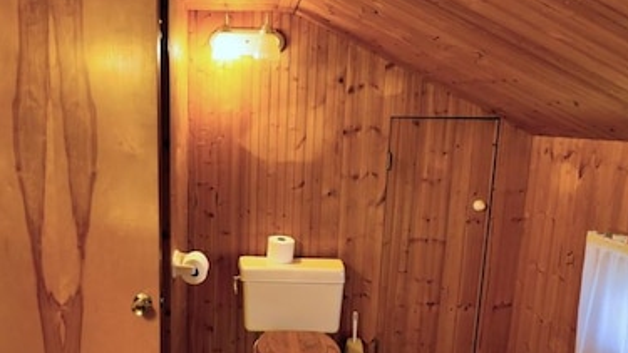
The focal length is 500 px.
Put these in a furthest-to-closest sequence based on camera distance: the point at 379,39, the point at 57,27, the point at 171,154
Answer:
1. the point at 379,39
2. the point at 171,154
3. the point at 57,27

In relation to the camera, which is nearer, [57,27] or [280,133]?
[57,27]

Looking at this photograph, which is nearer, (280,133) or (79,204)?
(79,204)

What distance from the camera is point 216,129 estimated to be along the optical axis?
104 inches

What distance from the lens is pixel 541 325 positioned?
270 cm

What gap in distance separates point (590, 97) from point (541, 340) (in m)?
1.35

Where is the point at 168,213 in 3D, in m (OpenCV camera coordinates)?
(-0.60, 0.15, 1.97)

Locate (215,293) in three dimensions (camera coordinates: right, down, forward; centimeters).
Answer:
(-56, 67, 274)

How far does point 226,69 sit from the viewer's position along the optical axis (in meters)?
2.62

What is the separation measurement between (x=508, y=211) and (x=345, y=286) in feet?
3.18

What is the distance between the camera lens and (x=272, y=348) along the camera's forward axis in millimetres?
2281

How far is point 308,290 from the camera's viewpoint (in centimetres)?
257

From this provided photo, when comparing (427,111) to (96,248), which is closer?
(96,248)

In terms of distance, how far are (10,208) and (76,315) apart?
18.7 inches

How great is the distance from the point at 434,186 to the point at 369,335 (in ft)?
3.01

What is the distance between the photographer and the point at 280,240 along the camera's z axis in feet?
8.60

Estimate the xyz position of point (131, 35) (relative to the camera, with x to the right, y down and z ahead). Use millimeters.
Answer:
(-644, -494, 1711)

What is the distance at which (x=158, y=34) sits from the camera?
174 cm

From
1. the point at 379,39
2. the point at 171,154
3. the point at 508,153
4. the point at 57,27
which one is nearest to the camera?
the point at 57,27

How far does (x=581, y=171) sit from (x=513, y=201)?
47cm

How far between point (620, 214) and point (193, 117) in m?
1.98

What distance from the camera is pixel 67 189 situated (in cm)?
173

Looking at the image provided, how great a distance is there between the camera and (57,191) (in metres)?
1.72
